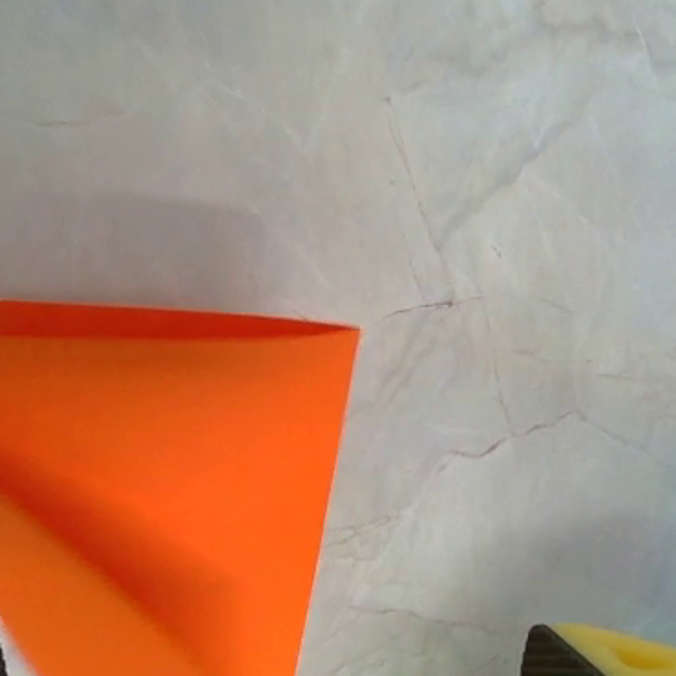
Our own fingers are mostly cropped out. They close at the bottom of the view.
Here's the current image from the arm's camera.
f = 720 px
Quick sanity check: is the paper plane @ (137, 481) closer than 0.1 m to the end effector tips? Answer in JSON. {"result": true}
